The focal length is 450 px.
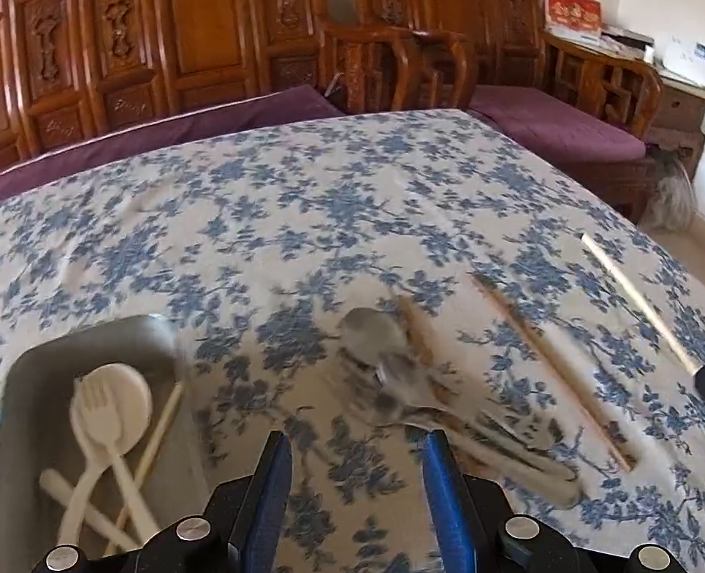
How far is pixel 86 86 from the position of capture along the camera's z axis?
1.023 m

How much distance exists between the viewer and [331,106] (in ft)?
3.574

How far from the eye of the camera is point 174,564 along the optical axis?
0.061m

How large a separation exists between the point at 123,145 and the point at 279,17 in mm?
579

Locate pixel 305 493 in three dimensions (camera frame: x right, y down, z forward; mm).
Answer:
(-26, 114, 230)

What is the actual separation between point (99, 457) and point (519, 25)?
1.711 meters

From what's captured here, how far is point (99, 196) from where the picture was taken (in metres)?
0.517

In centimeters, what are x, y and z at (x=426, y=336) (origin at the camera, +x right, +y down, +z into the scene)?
(5.4, 3.6, 32.6)

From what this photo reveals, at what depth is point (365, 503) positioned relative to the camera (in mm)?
226

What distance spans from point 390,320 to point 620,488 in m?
0.202

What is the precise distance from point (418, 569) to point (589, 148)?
1.079 metres

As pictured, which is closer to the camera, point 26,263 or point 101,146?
point 26,263

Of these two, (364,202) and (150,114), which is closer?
(364,202)

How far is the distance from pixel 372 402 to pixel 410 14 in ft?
4.477

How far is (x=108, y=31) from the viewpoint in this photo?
984mm

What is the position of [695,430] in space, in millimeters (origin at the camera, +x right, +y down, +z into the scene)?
(256, 99, 250)

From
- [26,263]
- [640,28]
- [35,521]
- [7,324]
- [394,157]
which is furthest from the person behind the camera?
[640,28]

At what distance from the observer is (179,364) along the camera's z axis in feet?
0.909

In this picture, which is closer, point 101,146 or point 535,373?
point 535,373

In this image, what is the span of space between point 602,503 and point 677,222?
174.4 cm

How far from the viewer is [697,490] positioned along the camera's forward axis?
0.213 metres

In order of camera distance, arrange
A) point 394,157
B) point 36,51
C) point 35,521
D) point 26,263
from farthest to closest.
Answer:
point 36,51
point 394,157
point 26,263
point 35,521

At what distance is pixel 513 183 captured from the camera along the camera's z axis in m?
0.537
